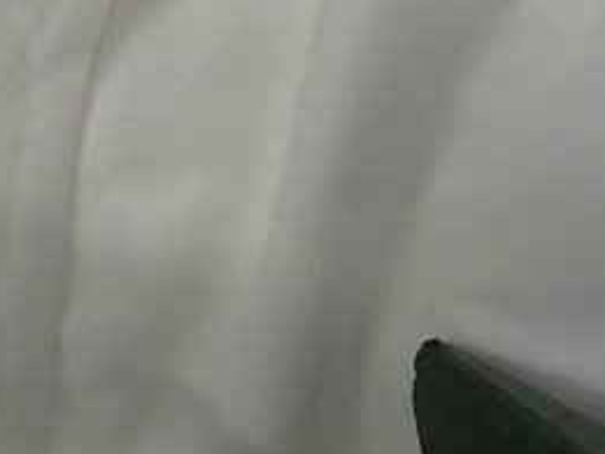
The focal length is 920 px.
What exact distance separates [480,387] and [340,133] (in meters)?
0.06

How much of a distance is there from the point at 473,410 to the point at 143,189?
3.35 inches

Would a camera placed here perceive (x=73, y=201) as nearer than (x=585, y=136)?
No

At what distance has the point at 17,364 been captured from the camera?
0.18m

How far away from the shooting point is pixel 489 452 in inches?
4.75

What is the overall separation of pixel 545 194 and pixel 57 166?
0.302 ft

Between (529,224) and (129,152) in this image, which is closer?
(529,224)

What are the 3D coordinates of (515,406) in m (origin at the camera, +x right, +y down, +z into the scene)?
(0.025, 0.022, 0.115)

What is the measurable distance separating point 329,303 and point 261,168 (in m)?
0.03

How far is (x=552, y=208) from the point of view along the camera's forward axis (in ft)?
0.54

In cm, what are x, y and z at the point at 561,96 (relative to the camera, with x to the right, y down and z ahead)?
(4.3, -2.2, 16.3)

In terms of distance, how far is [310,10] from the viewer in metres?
0.17

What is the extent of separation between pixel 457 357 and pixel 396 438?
0.04 meters

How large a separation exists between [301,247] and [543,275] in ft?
0.14

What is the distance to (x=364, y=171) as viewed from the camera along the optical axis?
0.17 metres

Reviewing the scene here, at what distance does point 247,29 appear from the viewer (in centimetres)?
17.7

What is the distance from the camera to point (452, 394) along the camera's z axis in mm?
136

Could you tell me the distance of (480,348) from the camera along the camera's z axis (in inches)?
6.56

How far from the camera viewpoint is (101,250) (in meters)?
0.19

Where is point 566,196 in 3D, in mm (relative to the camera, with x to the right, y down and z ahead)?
(43, -5, 162)
